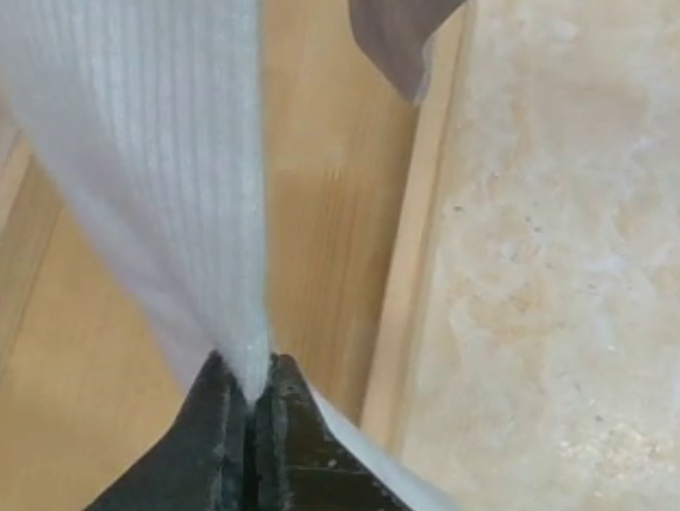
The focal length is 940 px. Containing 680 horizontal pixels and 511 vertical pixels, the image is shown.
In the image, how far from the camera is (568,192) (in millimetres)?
517

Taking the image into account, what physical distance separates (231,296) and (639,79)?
0.471 meters

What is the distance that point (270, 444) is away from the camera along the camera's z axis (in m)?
0.104

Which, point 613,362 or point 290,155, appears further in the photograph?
point 290,155

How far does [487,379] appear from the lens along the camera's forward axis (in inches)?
18.77

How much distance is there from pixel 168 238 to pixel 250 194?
1.6cm

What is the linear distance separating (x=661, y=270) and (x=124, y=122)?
0.423 m

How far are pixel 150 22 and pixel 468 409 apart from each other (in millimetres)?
389

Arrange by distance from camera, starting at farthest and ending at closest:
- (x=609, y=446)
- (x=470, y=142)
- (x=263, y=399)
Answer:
1. (x=470, y=142)
2. (x=609, y=446)
3. (x=263, y=399)

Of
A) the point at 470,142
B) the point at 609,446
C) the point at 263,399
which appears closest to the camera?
the point at 263,399

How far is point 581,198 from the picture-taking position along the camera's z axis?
51.5 centimetres

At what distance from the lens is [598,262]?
1.634 ft

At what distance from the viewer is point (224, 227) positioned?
116 mm

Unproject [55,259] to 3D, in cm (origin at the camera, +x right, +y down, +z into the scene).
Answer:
(-16.6, 0.2, 53.2)

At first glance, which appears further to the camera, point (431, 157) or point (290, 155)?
point (290, 155)

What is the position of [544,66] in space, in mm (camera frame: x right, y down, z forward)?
(116, -109, 556)

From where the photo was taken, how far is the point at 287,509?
0.279 ft

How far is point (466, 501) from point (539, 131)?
21.0cm

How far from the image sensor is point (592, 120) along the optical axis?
53.5 centimetres

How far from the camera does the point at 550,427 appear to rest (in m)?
0.463

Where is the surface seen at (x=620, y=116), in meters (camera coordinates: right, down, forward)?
(0.153, -0.077, 0.535)

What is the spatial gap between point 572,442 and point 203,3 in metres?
0.395

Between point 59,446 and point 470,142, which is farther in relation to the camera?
point 470,142
